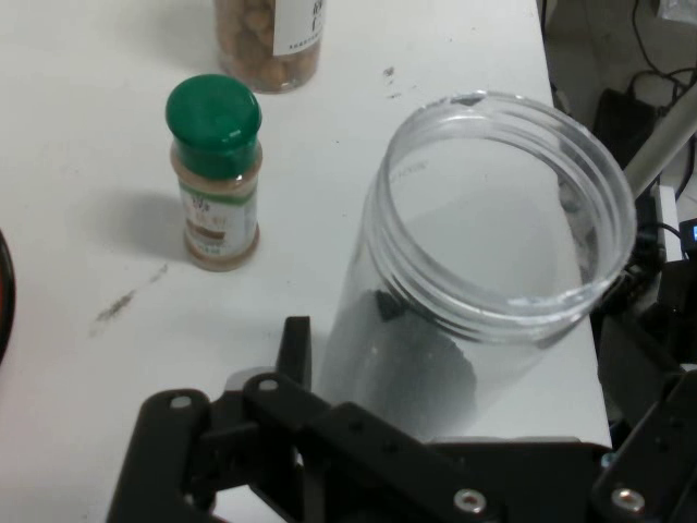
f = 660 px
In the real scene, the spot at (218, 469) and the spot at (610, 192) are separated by 109 mm, point to point.
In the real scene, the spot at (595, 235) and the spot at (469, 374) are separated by 48 mm, point to point.
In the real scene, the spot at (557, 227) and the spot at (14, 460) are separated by 242 mm, point to point.
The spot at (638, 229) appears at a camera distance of 981 mm.
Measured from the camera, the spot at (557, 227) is 154 mm away.
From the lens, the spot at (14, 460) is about 276 mm away.
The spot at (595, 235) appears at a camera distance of 154 mm.
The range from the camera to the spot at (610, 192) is 159 mm.
